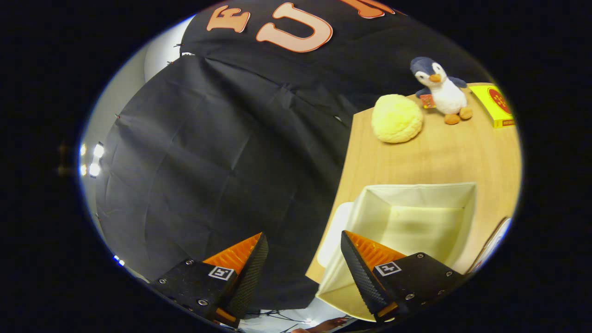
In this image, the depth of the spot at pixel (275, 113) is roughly 813 millimetres.
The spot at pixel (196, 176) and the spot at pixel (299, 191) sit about 582 millimetres from each other.
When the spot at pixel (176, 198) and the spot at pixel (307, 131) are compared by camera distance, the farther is the spot at pixel (307, 131).
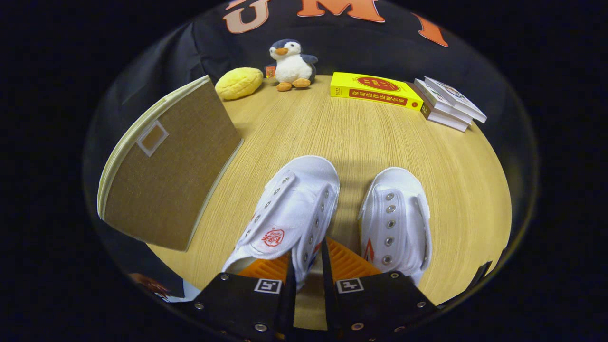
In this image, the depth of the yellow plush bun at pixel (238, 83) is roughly 363 millimetres.
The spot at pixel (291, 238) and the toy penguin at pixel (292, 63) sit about 503 millimetres from each other.
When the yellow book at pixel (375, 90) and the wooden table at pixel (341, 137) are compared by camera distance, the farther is the yellow book.
